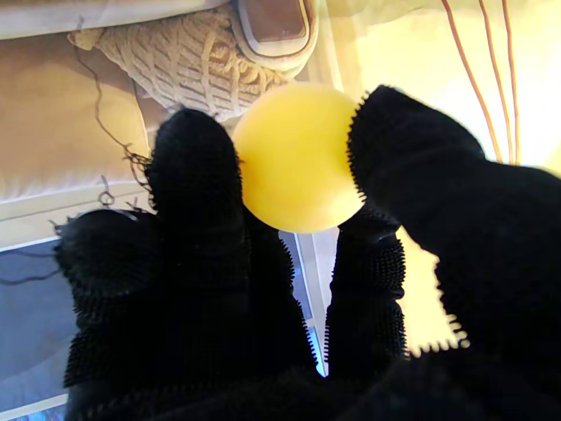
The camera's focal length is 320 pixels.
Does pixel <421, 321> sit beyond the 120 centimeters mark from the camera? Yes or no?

no

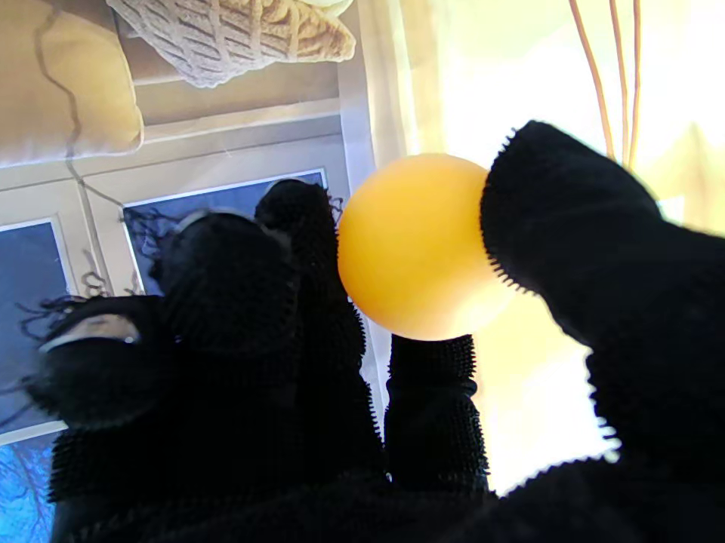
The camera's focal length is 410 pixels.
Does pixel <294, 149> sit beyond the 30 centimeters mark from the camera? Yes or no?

yes

